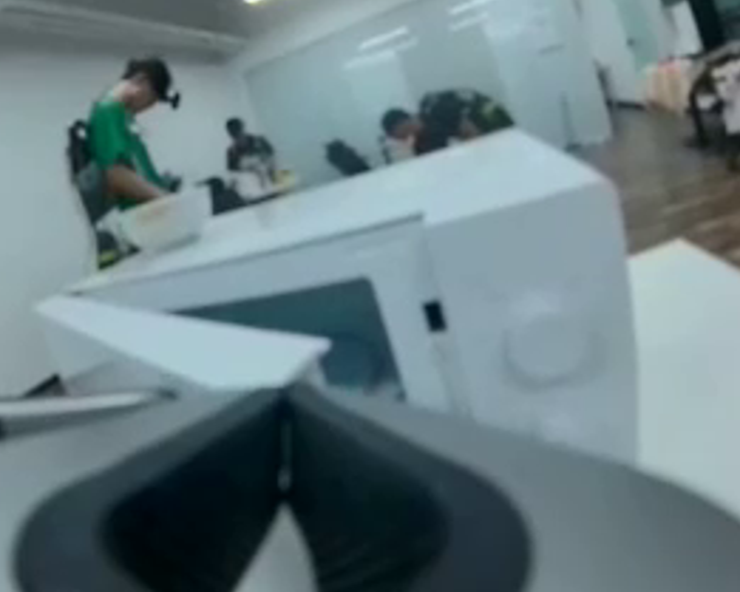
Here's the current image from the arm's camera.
The distance between the lens and the spot at pixel <534, 250> is 0.7 ft.
Of the spot at pixel <120, 400> and the spot at pixel <307, 131>, the shallower in depth is the spot at pixel <120, 400>.
Along the camera's viewing axis, the spot at pixel <358, 143> is 16.9 ft out.
A straight line from the spot at pixel <358, 143> to the spot at pixel <245, 83> would be 6.0 ft long.
The estimated depth of the spot at pixel <457, 267> from the camera is 0.7 ft.
The camera depth at the spot at pixel <18, 4> is 6.0 ft.
From the viewpoint of this photo, the spot at pixel <245, 83> is 16.8 ft away.
